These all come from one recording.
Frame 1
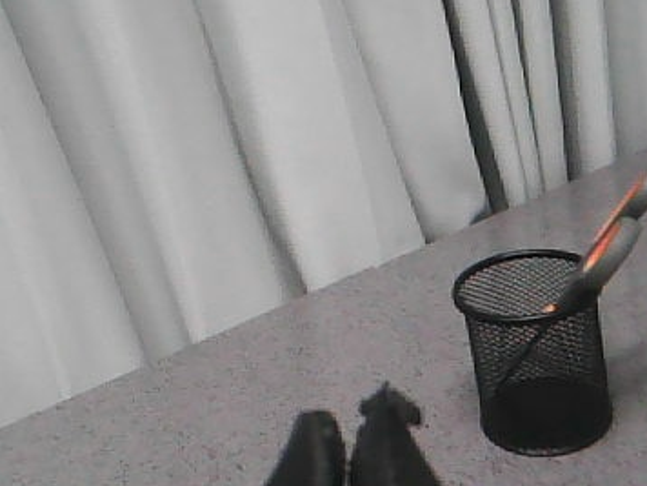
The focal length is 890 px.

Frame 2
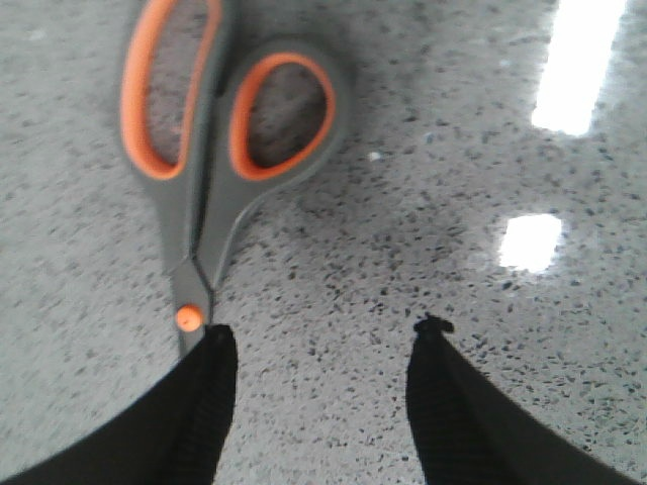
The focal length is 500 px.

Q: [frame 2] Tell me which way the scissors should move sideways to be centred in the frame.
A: Right
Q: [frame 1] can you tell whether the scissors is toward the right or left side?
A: Right
